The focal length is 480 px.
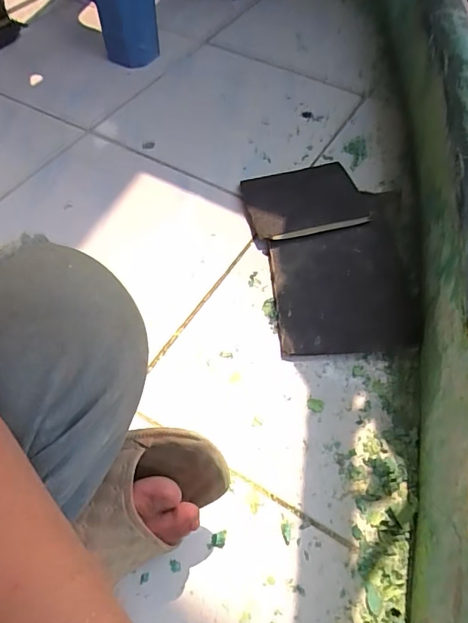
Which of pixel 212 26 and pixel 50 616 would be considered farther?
pixel 212 26

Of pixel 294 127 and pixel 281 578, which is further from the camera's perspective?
pixel 294 127

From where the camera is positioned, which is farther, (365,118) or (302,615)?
(365,118)

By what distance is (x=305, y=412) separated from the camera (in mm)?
443

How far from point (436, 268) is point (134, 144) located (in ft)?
1.43

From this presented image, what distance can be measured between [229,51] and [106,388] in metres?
0.77

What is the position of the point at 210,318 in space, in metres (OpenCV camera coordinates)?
(-0.024, 0.007, 0.497)

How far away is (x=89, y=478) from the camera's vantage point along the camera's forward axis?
0.882 feet

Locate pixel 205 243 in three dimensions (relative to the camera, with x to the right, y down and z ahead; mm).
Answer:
(-33, -79, 558)

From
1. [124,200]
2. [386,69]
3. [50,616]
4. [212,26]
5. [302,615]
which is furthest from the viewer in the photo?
[212,26]

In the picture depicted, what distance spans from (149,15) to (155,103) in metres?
0.18

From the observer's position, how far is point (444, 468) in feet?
1.15

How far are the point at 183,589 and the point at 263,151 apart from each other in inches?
21.42

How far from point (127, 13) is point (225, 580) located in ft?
2.88

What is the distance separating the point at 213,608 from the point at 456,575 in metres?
0.17

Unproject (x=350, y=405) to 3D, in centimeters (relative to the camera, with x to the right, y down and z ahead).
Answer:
(11.0, 8.8, 44.8)

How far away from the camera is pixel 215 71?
0.78m

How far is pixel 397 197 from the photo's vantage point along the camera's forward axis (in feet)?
1.99

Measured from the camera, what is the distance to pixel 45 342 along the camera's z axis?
0.24m

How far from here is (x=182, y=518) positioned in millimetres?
322

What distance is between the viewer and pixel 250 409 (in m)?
0.44

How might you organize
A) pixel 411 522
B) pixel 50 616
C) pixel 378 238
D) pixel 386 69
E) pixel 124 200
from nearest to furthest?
1. pixel 50 616
2. pixel 411 522
3. pixel 378 238
4. pixel 124 200
5. pixel 386 69

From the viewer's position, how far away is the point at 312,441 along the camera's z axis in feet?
1.41
